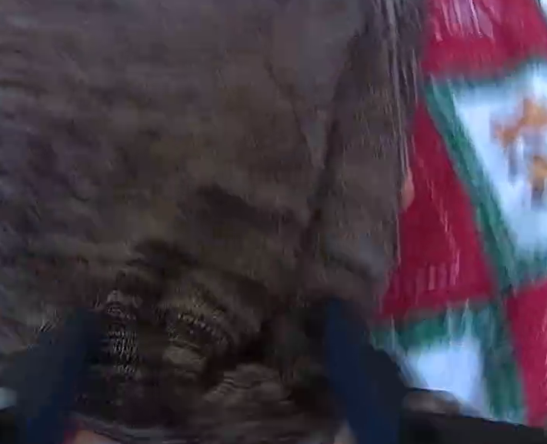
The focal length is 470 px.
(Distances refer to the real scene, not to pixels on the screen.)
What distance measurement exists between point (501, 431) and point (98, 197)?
13.1 centimetres

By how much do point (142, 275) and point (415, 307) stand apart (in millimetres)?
85

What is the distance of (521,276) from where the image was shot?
0.147 m

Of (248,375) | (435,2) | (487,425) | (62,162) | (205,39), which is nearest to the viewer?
(487,425)

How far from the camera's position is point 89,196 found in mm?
147

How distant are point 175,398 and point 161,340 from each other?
1.7 centimetres

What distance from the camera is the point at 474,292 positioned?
146 mm

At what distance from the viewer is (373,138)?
0.164m

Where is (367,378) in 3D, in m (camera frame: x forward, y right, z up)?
(0.090, 0.019, -0.031)

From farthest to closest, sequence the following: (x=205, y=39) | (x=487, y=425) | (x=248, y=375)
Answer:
(x=205, y=39) > (x=248, y=375) > (x=487, y=425)

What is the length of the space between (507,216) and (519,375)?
0.183ft

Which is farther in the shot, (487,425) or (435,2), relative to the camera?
(435,2)

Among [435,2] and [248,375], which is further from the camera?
[435,2]

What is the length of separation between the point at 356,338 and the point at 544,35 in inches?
7.78

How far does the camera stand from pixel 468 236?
155 mm

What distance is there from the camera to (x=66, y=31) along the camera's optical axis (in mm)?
181

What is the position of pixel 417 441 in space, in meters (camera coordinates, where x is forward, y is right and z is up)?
(0.074, 0.026, -0.038)

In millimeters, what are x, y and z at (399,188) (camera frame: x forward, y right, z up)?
(161, 44, 11)

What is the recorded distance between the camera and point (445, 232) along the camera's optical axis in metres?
0.156

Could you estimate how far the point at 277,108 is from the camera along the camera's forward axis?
0.158 meters

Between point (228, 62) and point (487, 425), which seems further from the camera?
point (228, 62)

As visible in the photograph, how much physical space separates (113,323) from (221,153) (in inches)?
2.46

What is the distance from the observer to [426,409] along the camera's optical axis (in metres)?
0.079
